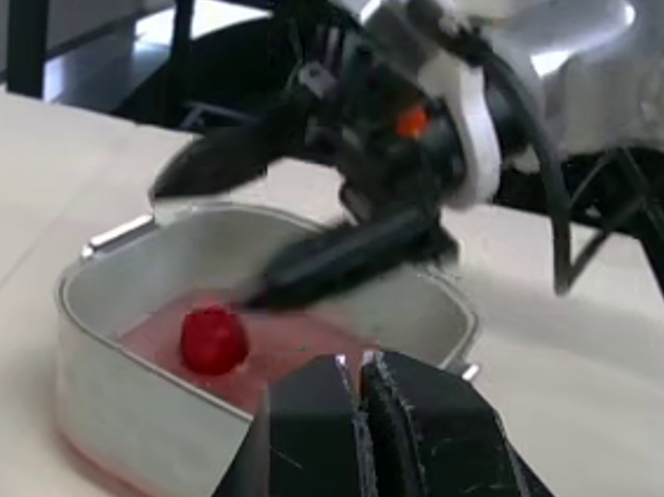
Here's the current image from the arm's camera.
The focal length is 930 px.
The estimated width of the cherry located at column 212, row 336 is 2.8 cm.
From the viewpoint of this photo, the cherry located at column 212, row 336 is 39.1 cm away.
